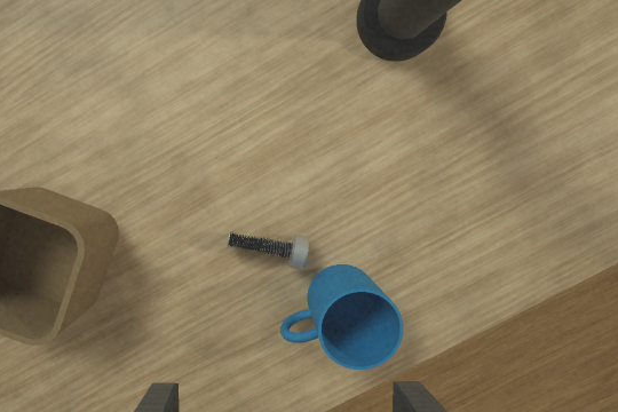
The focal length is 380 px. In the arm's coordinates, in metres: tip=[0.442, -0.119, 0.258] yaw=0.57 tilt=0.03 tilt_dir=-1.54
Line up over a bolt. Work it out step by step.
Bolt: pixel (275, 246)
Spot straight below the gripper: (269, 240)
Offset right in the image ~ 0.006 m
Offset up in the image ~ -0.006 m
Image right, in the arm's axes = (cos(yaw), sin(yaw)) = (cos(0.57), sin(0.57)) = (0.842, 0.540)
Image up, in the arm's axes = (-sin(yaw), cos(yaw)) = (-0.540, 0.842)
Move = offset right * image right + offset up * image up = 0.006 * (0.842, 0.540) + (-0.006) * (-0.540, 0.842) = (0.008, -0.002) m
Target = tip + move = (0.442, -0.119) + (0.008, -0.002) = (0.450, -0.121) m
Length of the move = sqrt(0.008**2 + (-0.002)**2) = 0.008 m
Already lined up (within 0.02 m)? 0.008 < 0.02, so yes
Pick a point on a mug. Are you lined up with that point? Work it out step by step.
Mug: pixel (349, 319)
Spot straight below the gripper: (269, 240)
Offset right in the image ~ 0.094 m
Offset up in the image ~ -0.100 m
Image right, in the arm's axes = (cos(yaw), sin(yaw)) = (cos(0.57), sin(0.57)) = (0.842, 0.540)
Image up, in the arm's axes = (-sin(yaw), cos(yaw)) = (-0.540, 0.842)
Move = offset right * image right + offset up * image up = 0.094 * (0.842, 0.540) + (-0.100) * (-0.540, 0.842) = (0.133, -0.033) m
Target = tip + move = (0.442, -0.119) + (0.133, -0.033) = (0.575, -0.152) m
Length of the move = sqrt(0.133**2 + (-0.033)**2) = 0.137 m
Lined up (within 0.02 m)? 0.137 >= 0.02, so no
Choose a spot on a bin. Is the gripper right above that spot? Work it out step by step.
Bin: pixel (24, 262)
Spot straight below the gripper: (269, 240)
Offset right in the image ~ -0.289 m
Offset up in the image ~ -0.031 m
Image right, in the arm's axes = (cos(yaw), sin(yaw)) = (cos(0.57), sin(0.57)) = (0.842, 0.540)
Image up, in the arm's axes = (-sin(yaw), cos(yaw)) = (-0.540, 0.842)
Move = offset right * image right + offset up * image up = -0.289 * (0.842, 0.540) + (-0.031) * (-0.540, 0.842) = (-0.227, -0.182) m
Target = tip + move = (0.442, -0.119) + (-0.227, -0.182) = (0.215, -0.301) m
Length of the move = sqrt((-0.227)**2 + (-0.182)**2) = 0.291 m
Lined up (within 0.02 m)? 0.291 >= 0.02, so no
